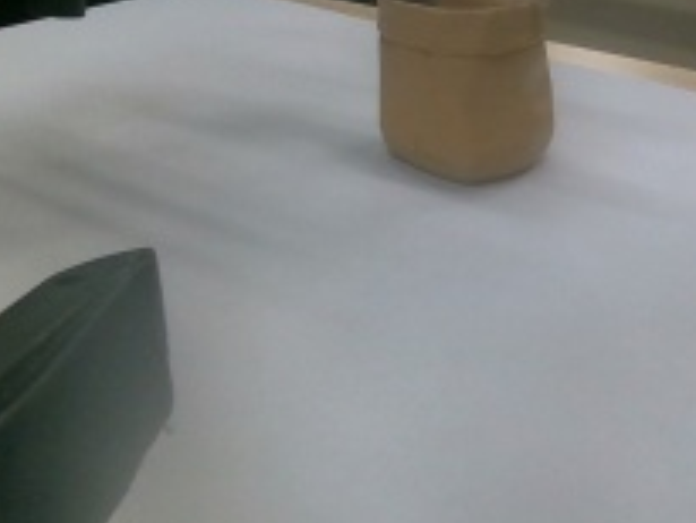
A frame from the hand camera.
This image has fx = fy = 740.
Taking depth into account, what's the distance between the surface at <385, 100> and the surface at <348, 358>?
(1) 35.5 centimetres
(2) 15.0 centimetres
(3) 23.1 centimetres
2
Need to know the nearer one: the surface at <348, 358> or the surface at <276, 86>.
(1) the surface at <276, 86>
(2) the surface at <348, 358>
2
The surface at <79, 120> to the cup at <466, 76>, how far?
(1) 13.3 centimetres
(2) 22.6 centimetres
2
